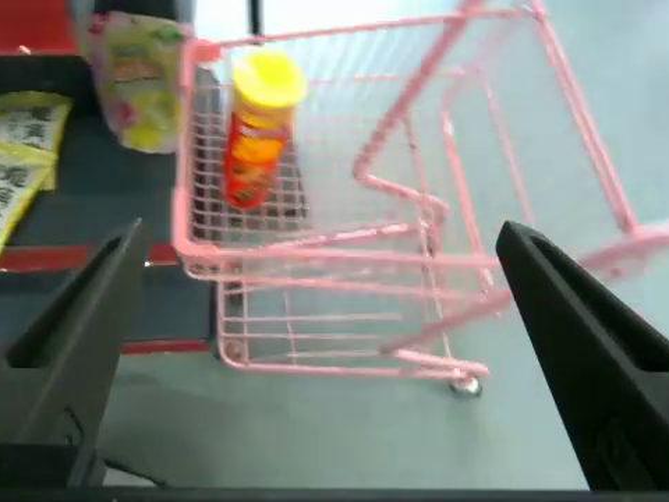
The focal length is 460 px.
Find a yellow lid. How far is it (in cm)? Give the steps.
Location: (266, 75)
Edges: (233, 78), (303, 78)
Size in the image = 303 - 233 = 70 px
Physical size ≈ 6.9 cm
Depth = focal length · physical size / size in the image = 460 · 6.9 / 70 = 45.3 cm
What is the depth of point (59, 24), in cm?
32.4
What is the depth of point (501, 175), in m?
1.396
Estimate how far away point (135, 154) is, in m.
0.766
